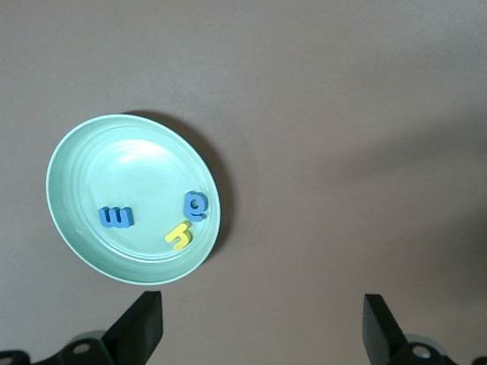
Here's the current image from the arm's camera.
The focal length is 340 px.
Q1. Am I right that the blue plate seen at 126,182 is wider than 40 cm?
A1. no

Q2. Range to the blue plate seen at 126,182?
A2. 39.0 cm

